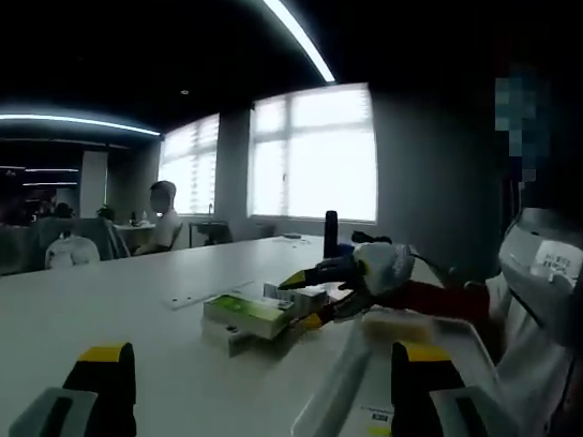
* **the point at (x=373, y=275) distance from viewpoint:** 0.9 feet
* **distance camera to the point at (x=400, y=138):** 7.5 feet
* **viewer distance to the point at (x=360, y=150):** 8.3 feet
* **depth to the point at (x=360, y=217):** 8.3 feet
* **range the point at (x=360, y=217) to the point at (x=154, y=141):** 15.0 feet
